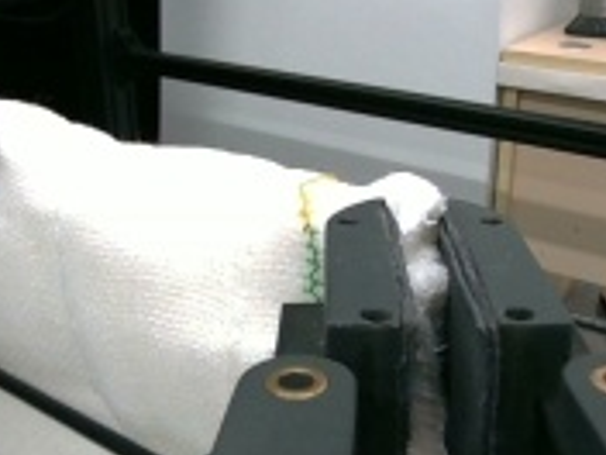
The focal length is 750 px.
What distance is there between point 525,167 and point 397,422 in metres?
1.387

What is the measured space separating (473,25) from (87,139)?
1226 mm

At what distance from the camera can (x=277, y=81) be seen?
1.247m

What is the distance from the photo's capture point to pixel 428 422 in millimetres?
97

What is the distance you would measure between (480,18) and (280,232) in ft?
4.098

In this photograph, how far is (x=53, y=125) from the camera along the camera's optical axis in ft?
0.594

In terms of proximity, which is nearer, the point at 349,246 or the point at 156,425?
the point at 349,246

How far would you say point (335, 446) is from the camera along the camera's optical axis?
0.061 meters

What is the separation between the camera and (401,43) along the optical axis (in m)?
1.401

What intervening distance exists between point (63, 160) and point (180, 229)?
3.7 cm

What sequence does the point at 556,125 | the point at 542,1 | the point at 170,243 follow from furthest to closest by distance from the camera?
the point at 542,1, the point at 556,125, the point at 170,243

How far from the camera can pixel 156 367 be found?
159 mm

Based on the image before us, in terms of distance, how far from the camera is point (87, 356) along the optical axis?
0.169 meters

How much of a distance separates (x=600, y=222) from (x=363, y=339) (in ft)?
4.504

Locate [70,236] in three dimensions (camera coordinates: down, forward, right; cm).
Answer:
(0.2, 16.5, -5.0)

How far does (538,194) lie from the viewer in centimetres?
139.9

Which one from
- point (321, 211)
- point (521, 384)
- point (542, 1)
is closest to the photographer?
point (521, 384)

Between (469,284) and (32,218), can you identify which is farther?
(32,218)

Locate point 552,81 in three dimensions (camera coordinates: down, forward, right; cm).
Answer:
(-24.9, 124.2, 42.5)

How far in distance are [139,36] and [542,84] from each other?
0.763 m

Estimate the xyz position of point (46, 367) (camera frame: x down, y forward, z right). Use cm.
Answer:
(3.3, 17.9, -6.0)

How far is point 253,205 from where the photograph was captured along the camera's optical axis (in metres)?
0.149

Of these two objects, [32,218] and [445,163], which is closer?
[32,218]
